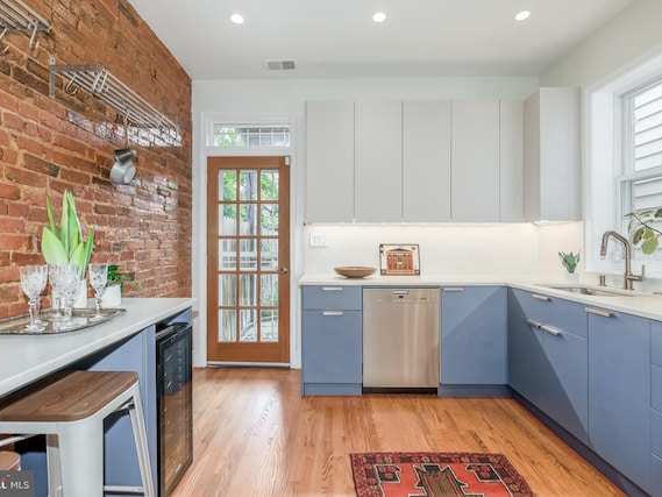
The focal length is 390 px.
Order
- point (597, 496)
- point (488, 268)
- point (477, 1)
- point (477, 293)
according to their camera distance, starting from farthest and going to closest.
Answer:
point (488, 268) > point (477, 293) > point (477, 1) > point (597, 496)

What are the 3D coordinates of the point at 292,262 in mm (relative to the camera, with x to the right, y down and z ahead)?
(-369, 135, 3710)

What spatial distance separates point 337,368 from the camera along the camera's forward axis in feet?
10.1

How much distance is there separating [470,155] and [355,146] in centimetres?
100

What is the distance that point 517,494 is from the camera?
1.88m

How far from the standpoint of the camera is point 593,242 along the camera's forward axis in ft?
9.72

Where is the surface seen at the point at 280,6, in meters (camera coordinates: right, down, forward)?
(-0.33, -1.61, 2.57)

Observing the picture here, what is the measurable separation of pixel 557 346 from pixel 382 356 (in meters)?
1.23

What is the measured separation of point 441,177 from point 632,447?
2.24 m

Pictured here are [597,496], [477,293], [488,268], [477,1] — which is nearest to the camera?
[597,496]

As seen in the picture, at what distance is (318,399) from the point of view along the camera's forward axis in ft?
9.92

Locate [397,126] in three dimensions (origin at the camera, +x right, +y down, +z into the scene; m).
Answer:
(0.57, -1.06, 3.36)

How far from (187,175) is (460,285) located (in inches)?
103

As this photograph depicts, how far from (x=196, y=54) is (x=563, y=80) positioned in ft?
10.2

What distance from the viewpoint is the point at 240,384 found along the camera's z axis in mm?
3320

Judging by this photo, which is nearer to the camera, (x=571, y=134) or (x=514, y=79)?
(x=571, y=134)

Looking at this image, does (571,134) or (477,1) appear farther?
(571,134)

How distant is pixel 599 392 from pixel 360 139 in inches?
96.3

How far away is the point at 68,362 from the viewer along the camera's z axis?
1085 millimetres

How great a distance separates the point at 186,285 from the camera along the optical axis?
362cm

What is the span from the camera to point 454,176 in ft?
11.1

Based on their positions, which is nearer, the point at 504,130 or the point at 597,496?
the point at 597,496

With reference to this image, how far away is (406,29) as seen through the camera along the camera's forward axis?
2856mm
